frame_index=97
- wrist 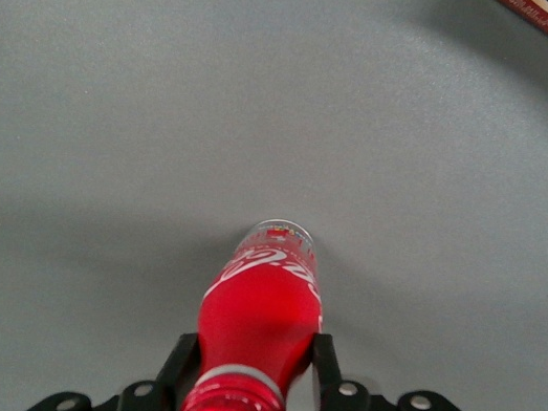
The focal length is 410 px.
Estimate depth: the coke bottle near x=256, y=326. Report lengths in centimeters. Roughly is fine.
Roughly 14 cm.
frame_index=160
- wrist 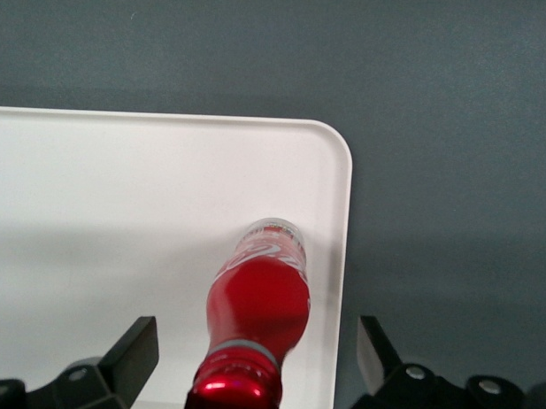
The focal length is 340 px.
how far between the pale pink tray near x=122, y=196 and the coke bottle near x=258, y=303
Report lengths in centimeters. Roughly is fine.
Roughly 19 cm.
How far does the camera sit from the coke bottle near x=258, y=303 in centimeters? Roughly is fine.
Roughly 14 cm.
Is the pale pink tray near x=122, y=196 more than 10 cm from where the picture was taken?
Yes.
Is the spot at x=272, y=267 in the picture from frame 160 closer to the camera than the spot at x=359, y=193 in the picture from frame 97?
Yes.
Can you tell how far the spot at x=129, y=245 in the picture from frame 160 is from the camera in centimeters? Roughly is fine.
Roughly 29 cm.
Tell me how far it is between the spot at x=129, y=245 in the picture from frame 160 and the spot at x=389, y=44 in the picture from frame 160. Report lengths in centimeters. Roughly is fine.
Roughly 26 cm.
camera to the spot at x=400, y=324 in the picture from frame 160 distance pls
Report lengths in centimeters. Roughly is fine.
Roughly 29 cm.
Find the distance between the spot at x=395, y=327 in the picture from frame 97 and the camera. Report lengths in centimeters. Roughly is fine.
Roughly 28 cm.
